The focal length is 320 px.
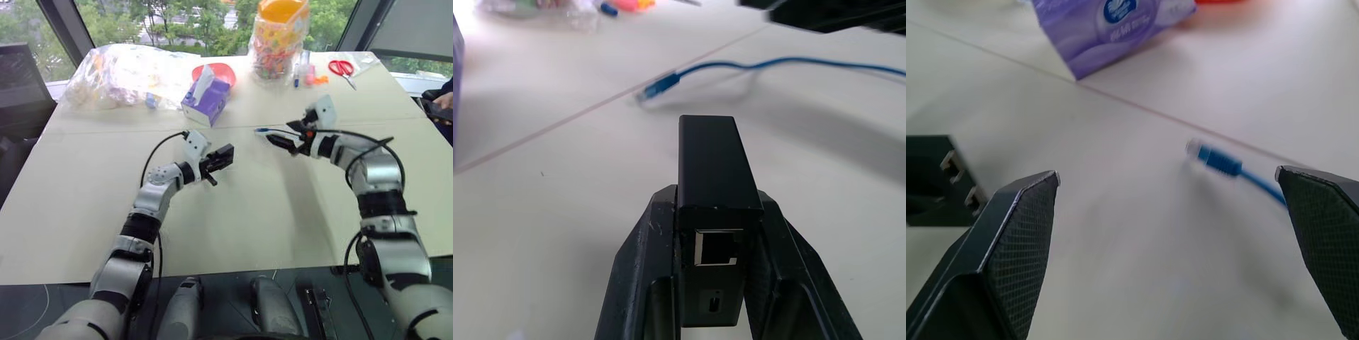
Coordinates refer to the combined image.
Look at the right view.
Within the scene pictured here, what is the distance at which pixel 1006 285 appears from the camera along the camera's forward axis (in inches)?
2.50

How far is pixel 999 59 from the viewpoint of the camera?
1.033 ft

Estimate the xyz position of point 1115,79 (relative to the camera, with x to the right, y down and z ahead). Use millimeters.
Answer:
(-14, -73, 259)

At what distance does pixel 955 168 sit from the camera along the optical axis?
164mm

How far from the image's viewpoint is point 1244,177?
0.175m

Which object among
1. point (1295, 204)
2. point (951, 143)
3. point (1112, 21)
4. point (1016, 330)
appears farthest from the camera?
point (1112, 21)

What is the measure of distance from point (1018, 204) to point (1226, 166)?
0.130m

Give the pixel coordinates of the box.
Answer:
(918, 171)

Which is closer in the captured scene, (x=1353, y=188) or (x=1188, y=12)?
(x=1353, y=188)

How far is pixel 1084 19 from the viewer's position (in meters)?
0.240

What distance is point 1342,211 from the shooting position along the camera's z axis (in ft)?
0.230

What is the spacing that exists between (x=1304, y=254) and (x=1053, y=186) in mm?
74

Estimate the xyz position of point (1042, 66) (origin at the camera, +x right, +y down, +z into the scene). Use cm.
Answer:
(-8.2, -9.4, 29.1)

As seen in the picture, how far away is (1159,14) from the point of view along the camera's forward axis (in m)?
0.263

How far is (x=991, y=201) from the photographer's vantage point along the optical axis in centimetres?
7.2

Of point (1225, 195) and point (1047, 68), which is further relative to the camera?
point (1047, 68)

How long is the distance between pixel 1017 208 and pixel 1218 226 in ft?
0.373
